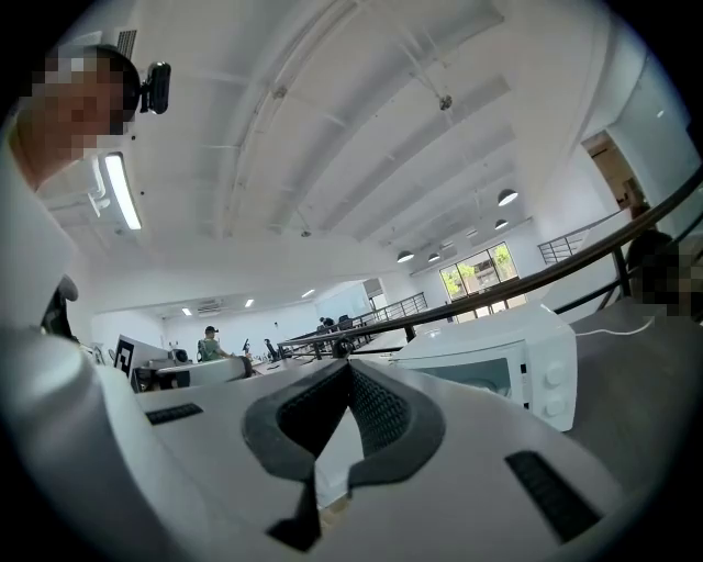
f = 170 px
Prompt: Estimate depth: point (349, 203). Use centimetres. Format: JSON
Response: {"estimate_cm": 404.2}

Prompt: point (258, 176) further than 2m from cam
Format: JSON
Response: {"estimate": true}

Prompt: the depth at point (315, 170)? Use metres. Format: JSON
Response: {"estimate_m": 2.703}

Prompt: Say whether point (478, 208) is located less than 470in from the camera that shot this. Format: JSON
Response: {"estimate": true}

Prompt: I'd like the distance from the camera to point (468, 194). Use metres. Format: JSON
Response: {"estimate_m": 4.404}

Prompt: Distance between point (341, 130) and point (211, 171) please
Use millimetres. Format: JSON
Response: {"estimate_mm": 2091}

